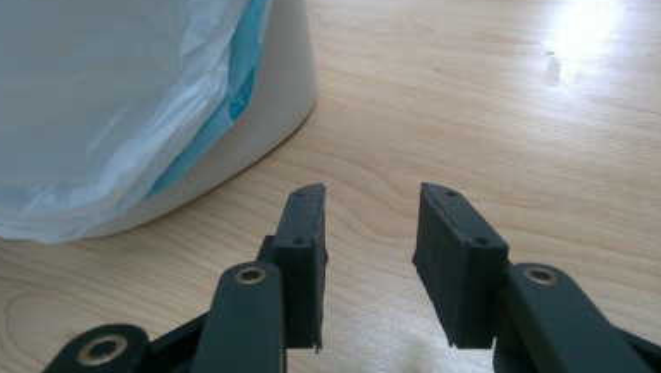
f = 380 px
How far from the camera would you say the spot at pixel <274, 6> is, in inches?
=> 6.6in
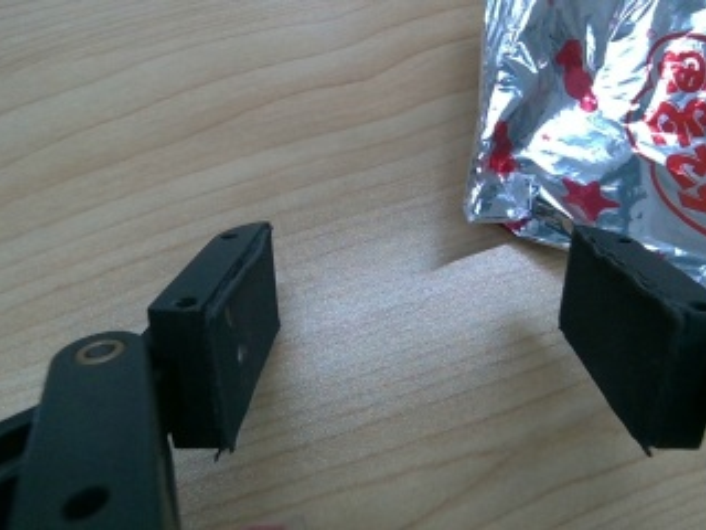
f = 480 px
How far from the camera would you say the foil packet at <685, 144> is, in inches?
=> 5.1in
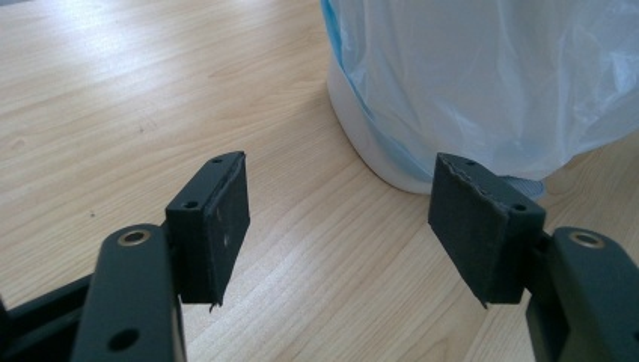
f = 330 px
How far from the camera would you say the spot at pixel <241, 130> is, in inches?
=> 11.0in
